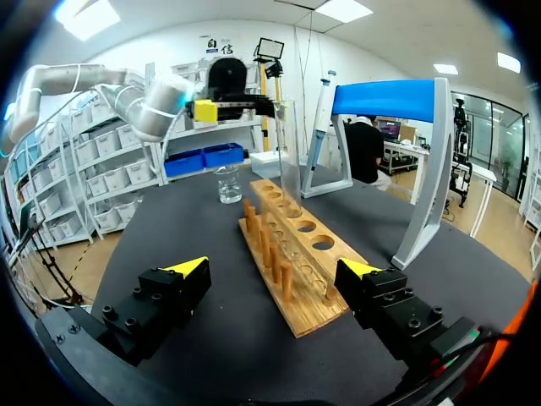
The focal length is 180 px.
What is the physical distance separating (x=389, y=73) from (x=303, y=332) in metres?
4.936

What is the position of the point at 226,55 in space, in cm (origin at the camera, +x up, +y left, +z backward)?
(188.9, 63.9, -175.7)

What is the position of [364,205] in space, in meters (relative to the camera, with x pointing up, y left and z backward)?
(-0.020, -0.209, -0.375)

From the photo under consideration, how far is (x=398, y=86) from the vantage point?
0.187 metres

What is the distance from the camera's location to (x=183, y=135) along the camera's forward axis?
1540mm

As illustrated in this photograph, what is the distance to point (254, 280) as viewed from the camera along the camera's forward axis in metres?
0.221

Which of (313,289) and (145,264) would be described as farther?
(145,264)

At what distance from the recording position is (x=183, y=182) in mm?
644

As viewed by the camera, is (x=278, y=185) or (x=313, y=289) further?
(x=278, y=185)

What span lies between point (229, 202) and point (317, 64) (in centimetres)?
294.0

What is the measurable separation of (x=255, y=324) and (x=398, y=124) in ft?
7.467

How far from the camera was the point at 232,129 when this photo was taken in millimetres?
2207

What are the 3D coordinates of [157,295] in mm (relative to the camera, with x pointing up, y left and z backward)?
(-44, 52, -58)

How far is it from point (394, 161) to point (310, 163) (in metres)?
3.165

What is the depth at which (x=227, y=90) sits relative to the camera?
0.820 ft

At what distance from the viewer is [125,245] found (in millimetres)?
281

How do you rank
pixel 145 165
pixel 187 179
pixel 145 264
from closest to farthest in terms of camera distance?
pixel 145 264, pixel 187 179, pixel 145 165

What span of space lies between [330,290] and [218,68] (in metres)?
0.332

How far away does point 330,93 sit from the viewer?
12.34 inches

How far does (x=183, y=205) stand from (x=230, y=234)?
22.2cm

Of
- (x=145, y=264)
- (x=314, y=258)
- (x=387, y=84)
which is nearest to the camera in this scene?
(x=314, y=258)

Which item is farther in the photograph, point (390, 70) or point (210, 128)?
point (390, 70)

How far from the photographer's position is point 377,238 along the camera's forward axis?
0.267m
